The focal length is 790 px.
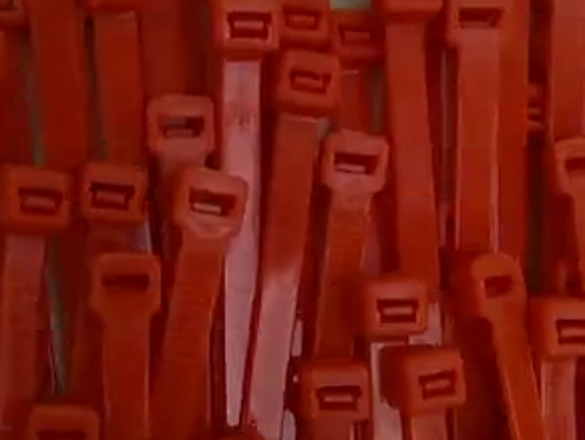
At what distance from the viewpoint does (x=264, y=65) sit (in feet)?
0.36

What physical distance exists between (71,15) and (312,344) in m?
0.06

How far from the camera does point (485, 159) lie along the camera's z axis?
117 millimetres

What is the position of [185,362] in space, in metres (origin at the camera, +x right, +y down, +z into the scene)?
(-0.014, 0.019, 0.102)

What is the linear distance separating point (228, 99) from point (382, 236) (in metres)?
0.03

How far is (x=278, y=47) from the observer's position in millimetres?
112

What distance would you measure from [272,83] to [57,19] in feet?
0.10

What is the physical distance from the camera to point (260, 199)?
110 mm

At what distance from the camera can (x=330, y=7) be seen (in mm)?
123

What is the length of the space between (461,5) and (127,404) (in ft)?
0.24

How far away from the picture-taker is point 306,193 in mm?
111

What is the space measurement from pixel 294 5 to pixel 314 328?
0.150ft

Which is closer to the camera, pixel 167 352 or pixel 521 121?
pixel 167 352

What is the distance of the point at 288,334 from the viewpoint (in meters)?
0.11

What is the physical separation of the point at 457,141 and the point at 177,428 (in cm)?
5.6

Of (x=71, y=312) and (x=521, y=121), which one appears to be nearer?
(x=71, y=312)

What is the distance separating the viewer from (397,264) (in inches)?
4.37

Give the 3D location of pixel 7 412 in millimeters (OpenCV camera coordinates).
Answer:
(-36, 25, 95)

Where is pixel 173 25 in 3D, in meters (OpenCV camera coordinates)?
(-0.017, -0.027, 0.109)

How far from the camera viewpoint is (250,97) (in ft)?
0.35
